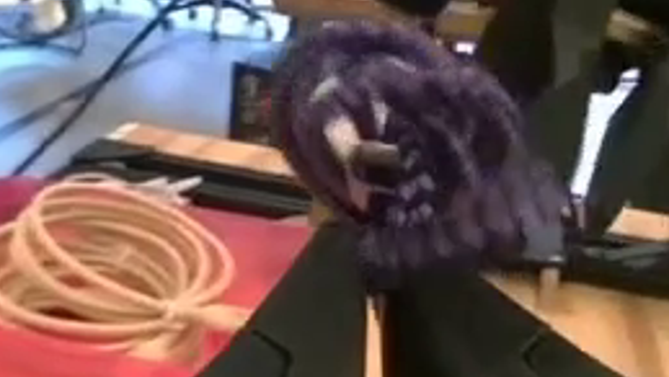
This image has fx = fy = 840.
the surface at (1, 94) distance to camera:
3.658 m
the surface at (321, 349) distance to camera:
0.072 m
the surface at (316, 277) distance to camera:
0.089 m
the surface at (476, 321) distance to camera:
0.078 m
the surface at (391, 215) distance to camera:
0.098 m
the surface at (639, 308) distance to camera:
0.673 m
